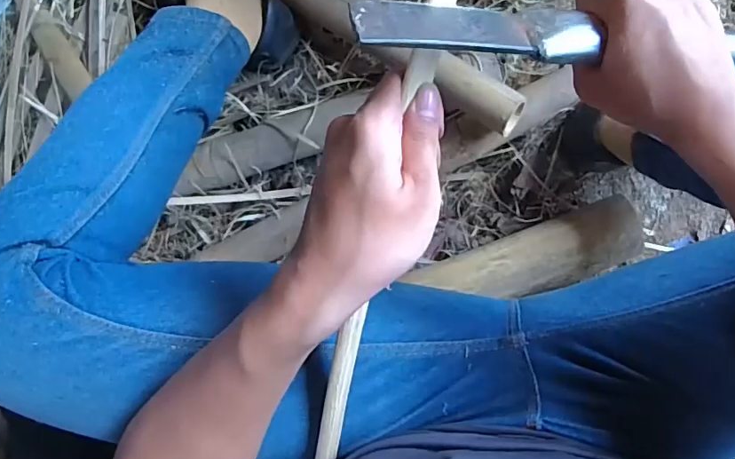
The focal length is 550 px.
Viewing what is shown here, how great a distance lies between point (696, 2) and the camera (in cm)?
24.5

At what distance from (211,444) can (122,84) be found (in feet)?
1.068

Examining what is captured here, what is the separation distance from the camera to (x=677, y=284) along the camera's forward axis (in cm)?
34.6

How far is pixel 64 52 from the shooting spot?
0.615 metres

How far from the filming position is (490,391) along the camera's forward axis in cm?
38.6

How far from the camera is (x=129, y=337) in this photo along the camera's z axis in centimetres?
33.8

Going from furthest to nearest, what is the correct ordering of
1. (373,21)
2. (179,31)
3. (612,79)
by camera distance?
(179,31) → (612,79) → (373,21)

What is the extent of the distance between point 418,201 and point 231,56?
1.123 feet

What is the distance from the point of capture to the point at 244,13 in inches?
21.25

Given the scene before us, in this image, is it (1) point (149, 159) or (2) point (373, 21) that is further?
(1) point (149, 159)

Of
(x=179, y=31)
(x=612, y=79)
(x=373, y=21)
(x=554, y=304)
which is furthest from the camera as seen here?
(x=179, y=31)

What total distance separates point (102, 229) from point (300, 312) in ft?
0.741

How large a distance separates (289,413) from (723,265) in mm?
331

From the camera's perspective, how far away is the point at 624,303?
367 millimetres

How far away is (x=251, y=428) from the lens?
31.7 cm

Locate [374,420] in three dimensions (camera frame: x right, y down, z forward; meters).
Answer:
(0.003, 0.144, 0.393)

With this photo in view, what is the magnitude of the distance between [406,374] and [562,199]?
12.06 inches

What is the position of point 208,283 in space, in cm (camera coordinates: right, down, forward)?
(-11.4, 4.1, 38.1)

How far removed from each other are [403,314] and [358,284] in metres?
0.155

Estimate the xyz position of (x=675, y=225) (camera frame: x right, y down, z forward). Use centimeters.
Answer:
(36.2, 0.4, 57.5)

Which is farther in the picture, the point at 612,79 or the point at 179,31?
the point at 179,31

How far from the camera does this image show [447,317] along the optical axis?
1.373 ft

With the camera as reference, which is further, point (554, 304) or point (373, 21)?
point (554, 304)
